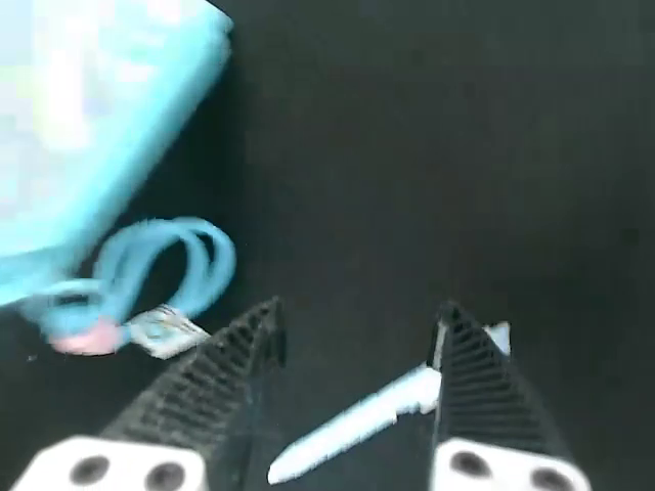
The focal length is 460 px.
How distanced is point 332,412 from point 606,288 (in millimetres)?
162

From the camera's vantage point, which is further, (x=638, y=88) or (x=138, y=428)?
(x=638, y=88)

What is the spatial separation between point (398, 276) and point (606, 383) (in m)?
0.124

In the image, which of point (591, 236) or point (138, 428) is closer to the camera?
point (138, 428)

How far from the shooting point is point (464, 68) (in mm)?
256

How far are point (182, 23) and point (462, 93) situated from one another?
15.3 cm

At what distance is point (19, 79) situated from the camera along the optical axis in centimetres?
24.1

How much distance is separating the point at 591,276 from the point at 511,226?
51 mm

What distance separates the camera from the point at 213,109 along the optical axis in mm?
254

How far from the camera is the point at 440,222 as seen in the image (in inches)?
9.90

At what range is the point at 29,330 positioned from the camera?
0.812 ft

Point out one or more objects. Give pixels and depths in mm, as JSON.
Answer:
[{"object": "light blue pen", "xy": [368, 419], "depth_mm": 245}]

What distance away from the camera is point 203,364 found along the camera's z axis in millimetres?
101

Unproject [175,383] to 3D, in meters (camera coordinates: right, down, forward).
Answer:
(-0.030, 0.029, 0.094)

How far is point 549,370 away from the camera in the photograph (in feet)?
0.817

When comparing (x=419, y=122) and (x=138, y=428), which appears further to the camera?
(x=419, y=122)

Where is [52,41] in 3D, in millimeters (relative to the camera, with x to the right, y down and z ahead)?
(-140, -104, 242)

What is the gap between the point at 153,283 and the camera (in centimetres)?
24.8
